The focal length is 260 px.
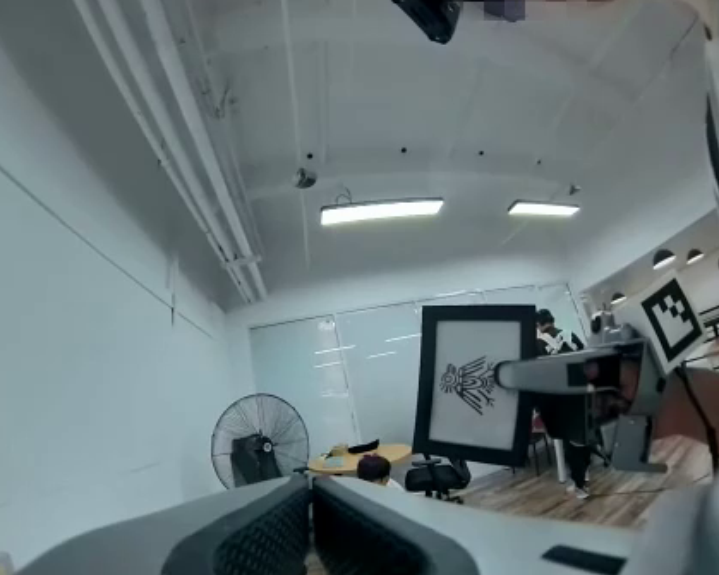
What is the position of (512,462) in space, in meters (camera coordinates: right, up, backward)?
(0.151, -0.152, -0.196)

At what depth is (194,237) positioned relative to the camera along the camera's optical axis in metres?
2.560

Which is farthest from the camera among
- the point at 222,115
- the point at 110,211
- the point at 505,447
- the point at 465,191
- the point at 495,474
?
the point at 465,191

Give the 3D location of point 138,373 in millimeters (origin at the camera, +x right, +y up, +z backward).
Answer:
(-1204, -422, -1040)

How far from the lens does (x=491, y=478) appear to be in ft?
8.460

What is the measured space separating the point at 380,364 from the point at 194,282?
91.76 inches

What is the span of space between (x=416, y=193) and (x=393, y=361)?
7.360ft

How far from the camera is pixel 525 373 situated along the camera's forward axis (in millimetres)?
199

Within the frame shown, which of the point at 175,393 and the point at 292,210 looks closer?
the point at 175,393

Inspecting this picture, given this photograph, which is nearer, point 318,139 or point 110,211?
point 110,211

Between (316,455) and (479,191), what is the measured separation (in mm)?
4225

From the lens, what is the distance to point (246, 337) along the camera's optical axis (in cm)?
299.0

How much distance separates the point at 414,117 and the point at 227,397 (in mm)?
3733

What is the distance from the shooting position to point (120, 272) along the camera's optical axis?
1102mm

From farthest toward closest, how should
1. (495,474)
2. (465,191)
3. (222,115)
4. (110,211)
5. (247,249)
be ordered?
1. (465,191)
2. (495,474)
3. (247,249)
4. (222,115)
5. (110,211)

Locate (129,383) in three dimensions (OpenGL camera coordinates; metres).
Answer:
(-1.177, -0.447, -0.943)

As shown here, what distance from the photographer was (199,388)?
180.0cm

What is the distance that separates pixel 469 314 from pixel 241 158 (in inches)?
120.38

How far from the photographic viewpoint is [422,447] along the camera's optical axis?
0.231 metres

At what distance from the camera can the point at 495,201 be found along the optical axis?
13.399ft

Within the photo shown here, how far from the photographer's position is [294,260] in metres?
3.580

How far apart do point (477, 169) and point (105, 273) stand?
4.067 metres

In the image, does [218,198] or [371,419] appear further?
[371,419]
